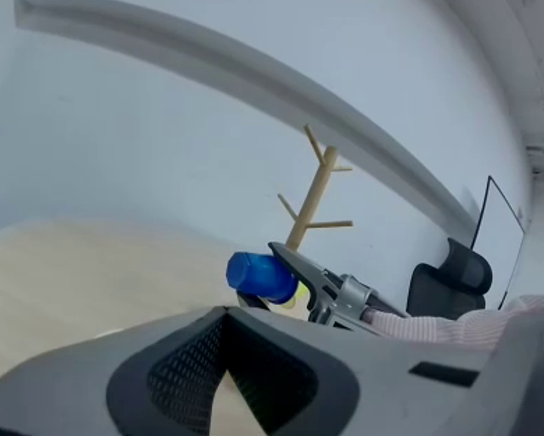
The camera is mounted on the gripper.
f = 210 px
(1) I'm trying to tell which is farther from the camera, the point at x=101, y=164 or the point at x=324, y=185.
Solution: The point at x=101, y=164
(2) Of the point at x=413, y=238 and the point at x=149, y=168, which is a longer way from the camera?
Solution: The point at x=413, y=238
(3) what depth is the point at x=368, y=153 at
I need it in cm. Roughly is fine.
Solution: 107 cm
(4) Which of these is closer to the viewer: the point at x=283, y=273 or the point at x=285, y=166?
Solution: The point at x=283, y=273
